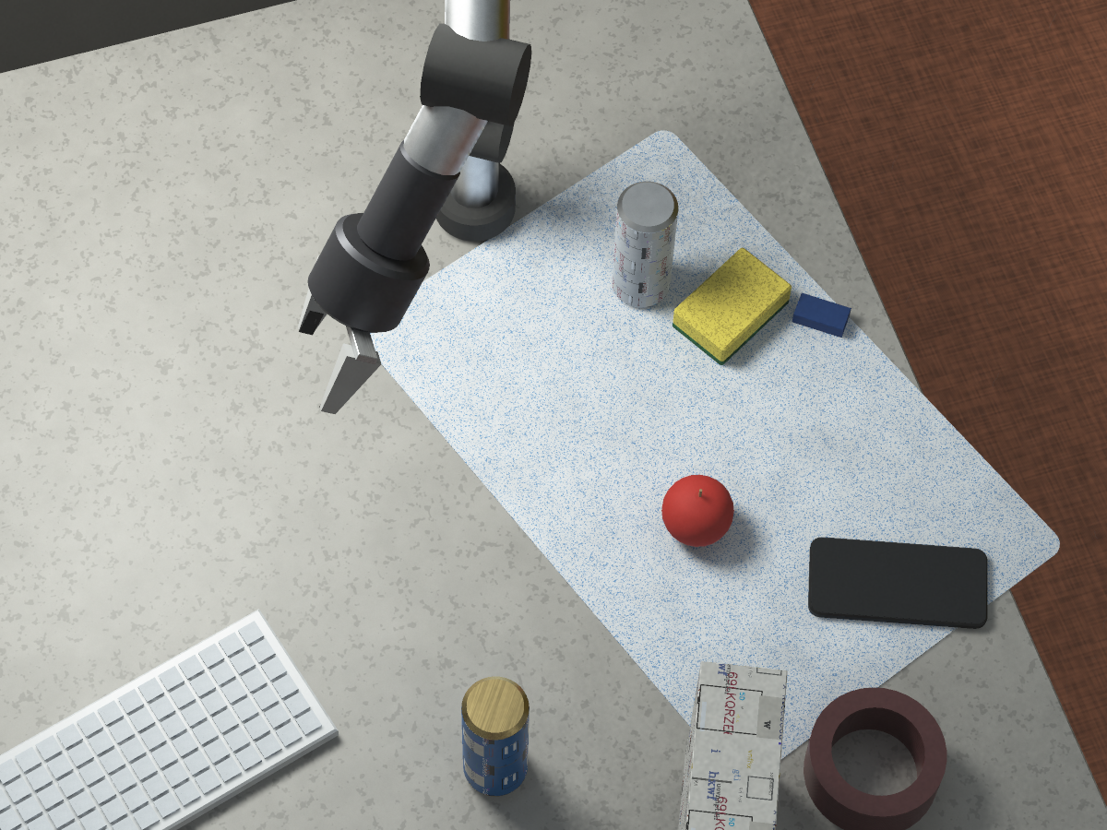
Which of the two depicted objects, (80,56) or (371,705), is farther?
(80,56)

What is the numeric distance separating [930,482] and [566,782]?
423 millimetres

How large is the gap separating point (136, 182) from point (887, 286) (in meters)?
1.031

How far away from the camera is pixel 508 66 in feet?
5.845

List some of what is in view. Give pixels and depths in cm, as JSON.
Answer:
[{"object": "can", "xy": [644, 243], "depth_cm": 231.5}]

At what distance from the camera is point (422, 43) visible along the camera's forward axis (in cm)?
255.0

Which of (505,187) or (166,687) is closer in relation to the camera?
(166,687)

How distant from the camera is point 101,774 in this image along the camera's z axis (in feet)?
7.141

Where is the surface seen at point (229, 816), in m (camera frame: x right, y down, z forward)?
(-0.264, 0.327, 2.179)

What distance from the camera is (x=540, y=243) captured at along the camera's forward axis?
2445 millimetres

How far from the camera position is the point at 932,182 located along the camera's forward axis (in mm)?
3214

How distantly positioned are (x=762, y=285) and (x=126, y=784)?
0.711 metres

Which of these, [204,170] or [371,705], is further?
[204,170]

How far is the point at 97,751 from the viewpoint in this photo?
218.6 centimetres

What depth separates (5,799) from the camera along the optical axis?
216.5 centimetres

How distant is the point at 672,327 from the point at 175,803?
2.026 ft

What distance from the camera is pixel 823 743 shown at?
2166mm

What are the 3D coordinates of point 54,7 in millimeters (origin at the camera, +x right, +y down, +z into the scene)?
(-460, -376, 2468)
